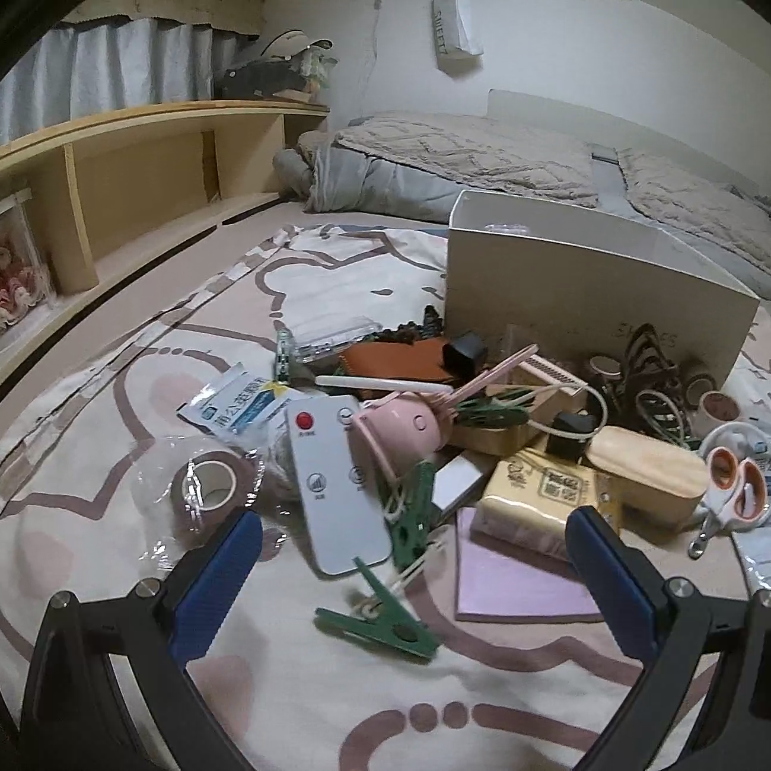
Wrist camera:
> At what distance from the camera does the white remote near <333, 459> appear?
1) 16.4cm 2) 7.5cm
1) 16.4cm
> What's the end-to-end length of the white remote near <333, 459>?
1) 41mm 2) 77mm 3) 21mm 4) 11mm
2) 77mm
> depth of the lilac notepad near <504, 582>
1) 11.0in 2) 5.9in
2) 5.9in
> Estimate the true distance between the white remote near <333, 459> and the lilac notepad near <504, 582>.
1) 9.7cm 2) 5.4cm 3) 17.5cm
1) 9.7cm
